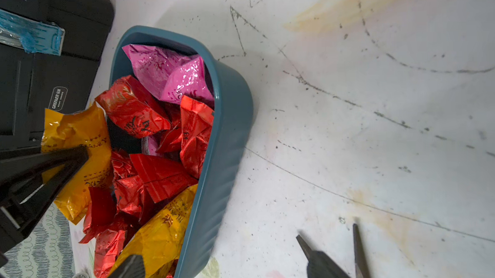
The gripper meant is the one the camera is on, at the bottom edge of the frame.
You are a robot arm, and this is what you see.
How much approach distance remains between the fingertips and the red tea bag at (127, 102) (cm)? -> Around 13.0 centimeters to go.
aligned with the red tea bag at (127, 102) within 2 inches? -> nope
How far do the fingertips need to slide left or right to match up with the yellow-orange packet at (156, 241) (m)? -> That's 0.057 meters left.
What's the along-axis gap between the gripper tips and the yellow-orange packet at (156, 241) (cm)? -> 6.0 centimeters or so.
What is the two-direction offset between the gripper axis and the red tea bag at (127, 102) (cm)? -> Move the gripper 9.2 centimeters left and 3.3 centimeters up.
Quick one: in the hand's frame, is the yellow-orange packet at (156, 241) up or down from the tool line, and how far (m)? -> Shift 0.057 meters down.
